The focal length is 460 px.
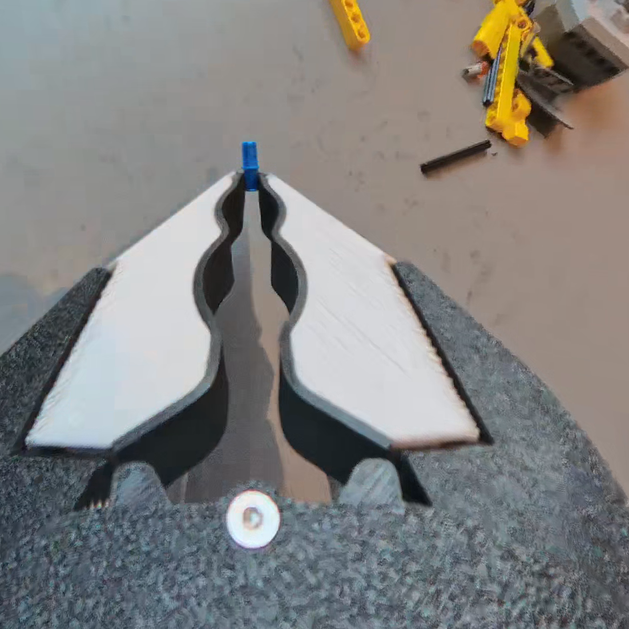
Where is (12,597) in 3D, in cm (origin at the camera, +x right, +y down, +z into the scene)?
(-3.0, 2.7, 4.8)

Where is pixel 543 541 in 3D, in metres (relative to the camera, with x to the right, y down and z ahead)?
(0.025, 0.025, 0.064)

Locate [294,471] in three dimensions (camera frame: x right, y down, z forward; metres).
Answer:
(-0.009, 0.049, 0.169)

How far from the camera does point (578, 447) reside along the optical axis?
0.074 m

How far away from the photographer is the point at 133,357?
75 millimetres

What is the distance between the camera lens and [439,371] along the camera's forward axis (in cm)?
8.1

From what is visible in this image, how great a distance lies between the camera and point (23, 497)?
58 mm

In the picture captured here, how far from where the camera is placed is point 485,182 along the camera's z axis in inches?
9.02

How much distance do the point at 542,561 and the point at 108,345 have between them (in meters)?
0.065

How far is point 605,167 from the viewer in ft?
0.912

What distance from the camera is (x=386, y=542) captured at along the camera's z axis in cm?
5.7

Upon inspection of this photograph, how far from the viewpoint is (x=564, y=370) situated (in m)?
0.240

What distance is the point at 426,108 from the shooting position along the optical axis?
0.216m
